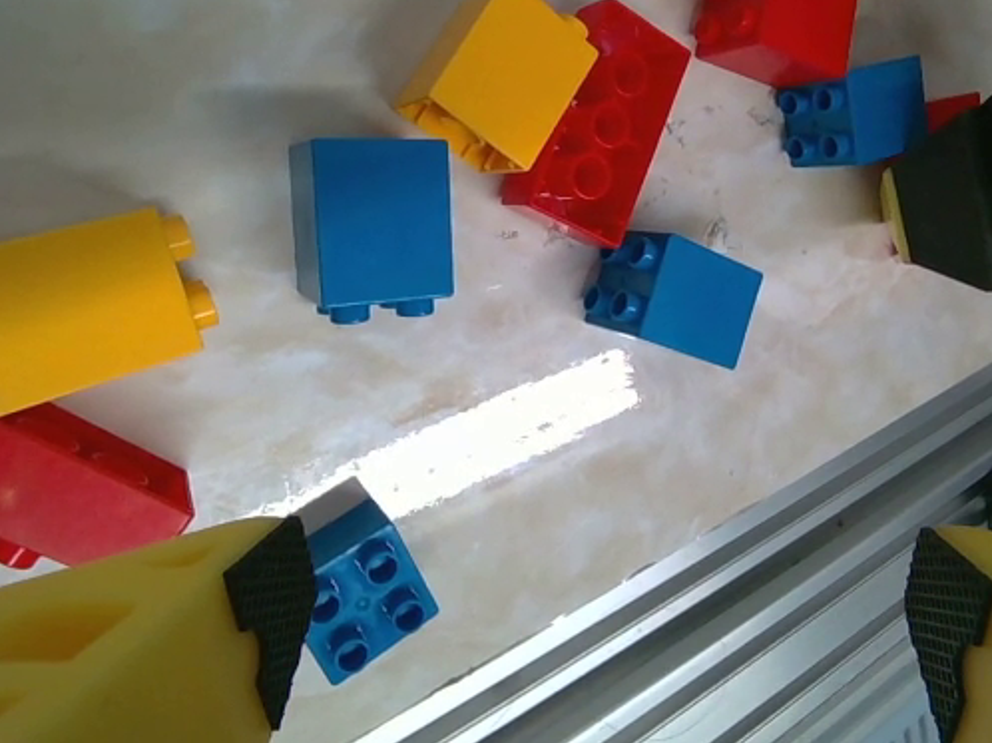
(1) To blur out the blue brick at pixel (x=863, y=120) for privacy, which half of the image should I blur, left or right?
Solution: right
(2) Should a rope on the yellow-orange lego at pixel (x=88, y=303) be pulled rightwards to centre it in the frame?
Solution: yes
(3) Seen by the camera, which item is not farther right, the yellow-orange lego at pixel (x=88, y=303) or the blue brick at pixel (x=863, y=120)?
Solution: the yellow-orange lego
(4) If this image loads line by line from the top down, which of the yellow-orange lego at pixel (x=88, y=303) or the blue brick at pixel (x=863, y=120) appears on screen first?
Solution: the blue brick
